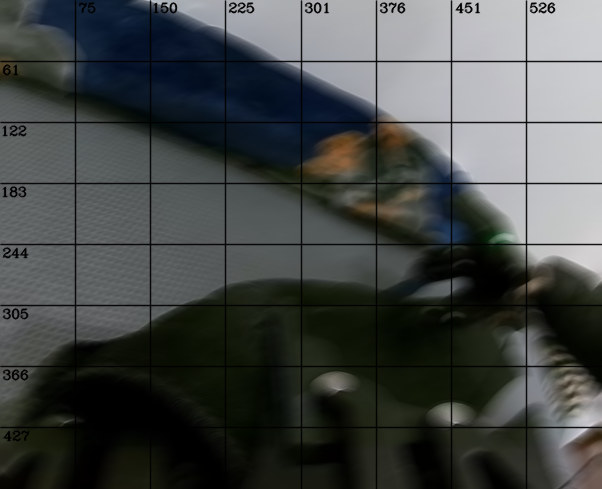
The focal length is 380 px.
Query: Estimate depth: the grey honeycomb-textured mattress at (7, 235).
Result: 18.9 centimeters
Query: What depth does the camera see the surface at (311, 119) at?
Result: 37.6 centimeters
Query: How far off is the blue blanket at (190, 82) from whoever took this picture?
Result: 30.2 centimeters
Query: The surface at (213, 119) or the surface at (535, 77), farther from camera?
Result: the surface at (535, 77)
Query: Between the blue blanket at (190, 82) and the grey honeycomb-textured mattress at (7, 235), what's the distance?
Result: 20.1 centimeters
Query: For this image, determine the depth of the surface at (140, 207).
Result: 28.1 centimeters
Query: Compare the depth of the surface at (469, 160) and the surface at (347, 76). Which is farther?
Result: the surface at (469, 160)
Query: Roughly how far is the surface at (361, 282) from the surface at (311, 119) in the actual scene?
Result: 18.8 centimeters
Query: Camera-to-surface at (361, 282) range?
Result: 43.1 centimeters
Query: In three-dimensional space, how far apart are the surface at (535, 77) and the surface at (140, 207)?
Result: 59.7 centimeters
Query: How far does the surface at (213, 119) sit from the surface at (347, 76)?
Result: 20.2 centimeters
